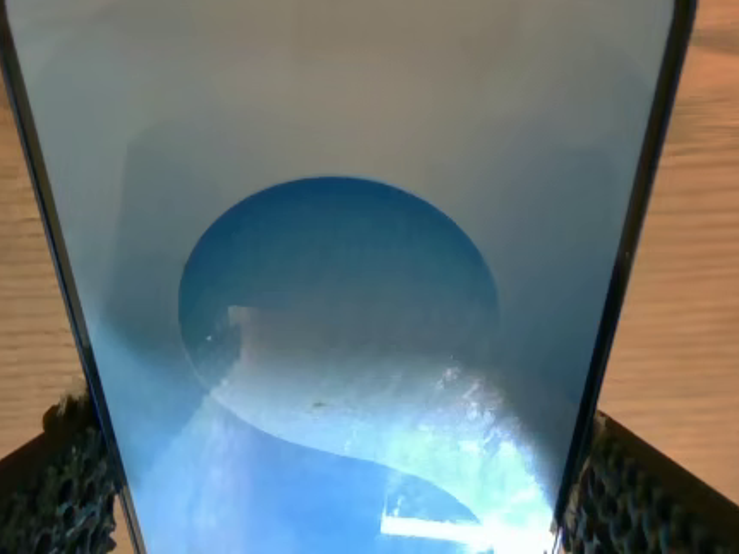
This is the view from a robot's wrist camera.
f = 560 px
how much sideways and how much vertical for the gripper to target the phone at (340, 117)
I need it in metres. 0.00 metres left, then 0.06 metres up
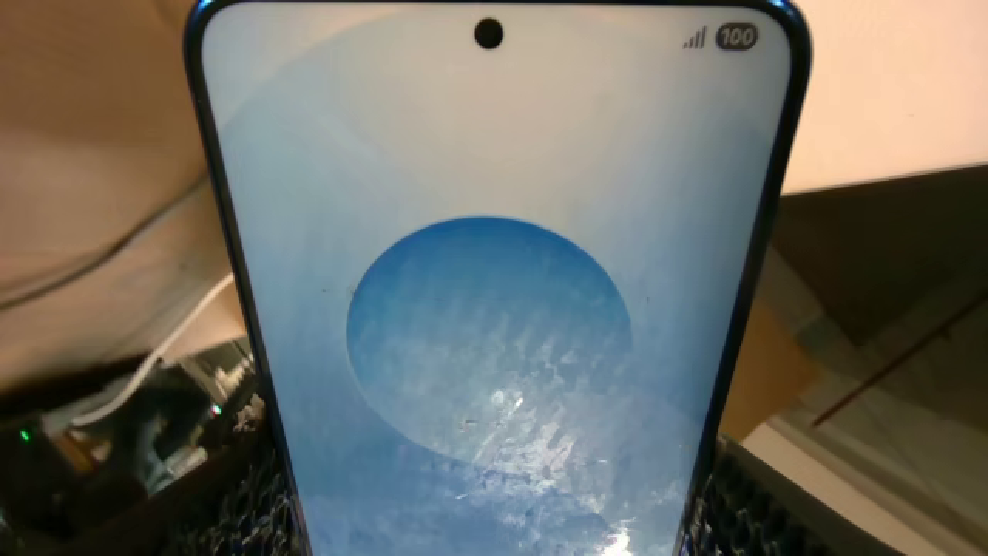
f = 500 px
how much sideways and how much vertical for the gripper to target the phone at (499, 164)
I need it in metres. 0.00 metres right, then 0.06 metres up
